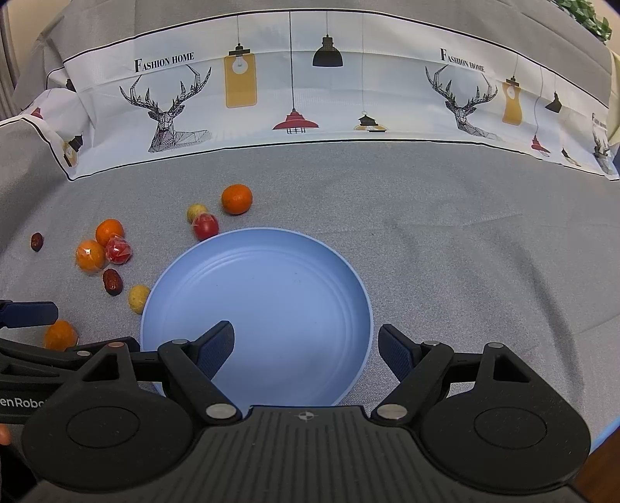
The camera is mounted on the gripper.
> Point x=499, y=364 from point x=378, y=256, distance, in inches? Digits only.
9.1
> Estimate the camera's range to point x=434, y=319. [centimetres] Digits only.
25.4
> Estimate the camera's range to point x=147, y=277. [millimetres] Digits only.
287
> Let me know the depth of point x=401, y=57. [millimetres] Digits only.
453
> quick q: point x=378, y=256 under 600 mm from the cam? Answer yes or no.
yes
